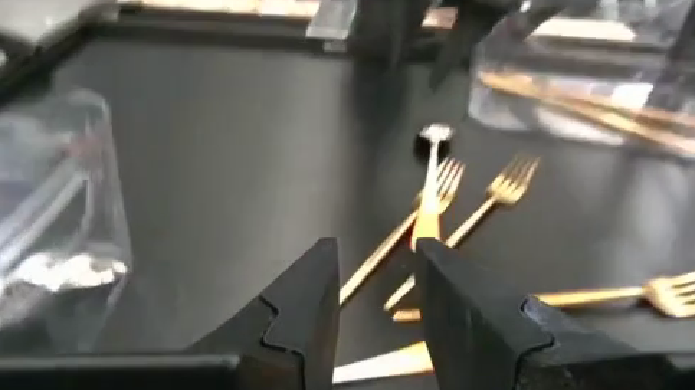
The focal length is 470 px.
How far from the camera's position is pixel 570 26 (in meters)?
0.602

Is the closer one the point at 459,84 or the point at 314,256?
the point at 314,256

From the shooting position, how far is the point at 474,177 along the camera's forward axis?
0.368m

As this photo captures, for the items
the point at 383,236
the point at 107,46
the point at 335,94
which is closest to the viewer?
the point at 383,236

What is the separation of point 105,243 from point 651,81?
1.787 feet

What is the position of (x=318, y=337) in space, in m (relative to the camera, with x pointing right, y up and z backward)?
(-0.004, -0.021, -0.069)

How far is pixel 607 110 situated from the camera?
1.469 feet

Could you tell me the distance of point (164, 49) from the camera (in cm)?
53.0

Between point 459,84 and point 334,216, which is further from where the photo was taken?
point 459,84

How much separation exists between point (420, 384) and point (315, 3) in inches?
21.41

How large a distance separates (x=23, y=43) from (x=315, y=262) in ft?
1.729

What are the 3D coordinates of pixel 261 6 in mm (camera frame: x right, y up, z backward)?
(-118, 258, -625)

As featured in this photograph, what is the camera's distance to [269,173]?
1.186 ft

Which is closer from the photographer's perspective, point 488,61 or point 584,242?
point 584,242

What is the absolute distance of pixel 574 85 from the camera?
0.479 metres

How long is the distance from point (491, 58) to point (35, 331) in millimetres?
472

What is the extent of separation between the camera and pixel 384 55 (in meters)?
0.536

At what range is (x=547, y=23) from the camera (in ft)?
1.963

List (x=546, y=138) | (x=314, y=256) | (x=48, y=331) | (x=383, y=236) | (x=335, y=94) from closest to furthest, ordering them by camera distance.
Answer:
(x=314, y=256) < (x=48, y=331) < (x=383, y=236) < (x=546, y=138) < (x=335, y=94)

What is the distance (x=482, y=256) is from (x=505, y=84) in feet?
0.781

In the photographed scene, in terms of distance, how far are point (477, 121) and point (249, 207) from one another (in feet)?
0.755

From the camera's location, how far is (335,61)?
0.524 meters

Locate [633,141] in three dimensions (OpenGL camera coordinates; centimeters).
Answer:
(25.7, 4.8, -42.1)
